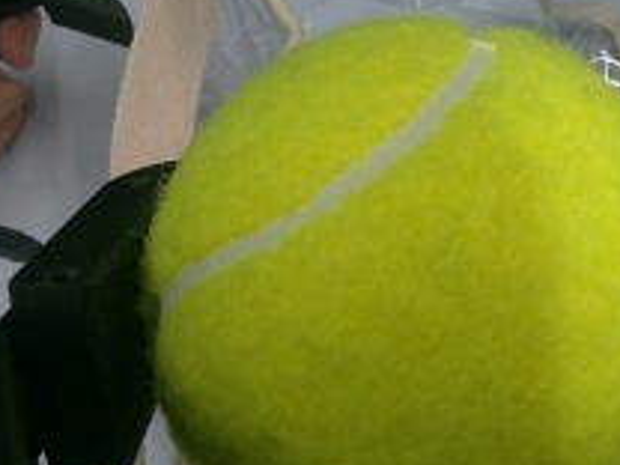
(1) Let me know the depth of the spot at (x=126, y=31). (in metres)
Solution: It's about 0.265 meters away.
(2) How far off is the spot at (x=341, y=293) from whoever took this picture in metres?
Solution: Estimated at 0.061 meters.
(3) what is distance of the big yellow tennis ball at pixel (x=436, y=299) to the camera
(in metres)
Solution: Depth: 0.059 meters.
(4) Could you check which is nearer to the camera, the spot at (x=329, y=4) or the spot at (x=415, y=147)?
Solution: Should be the spot at (x=415, y=147).
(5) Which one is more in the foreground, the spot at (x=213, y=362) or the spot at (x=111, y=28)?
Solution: It's the spot at (x=213, y=362).
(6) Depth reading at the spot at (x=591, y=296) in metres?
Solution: 0.060 meters, roughly.
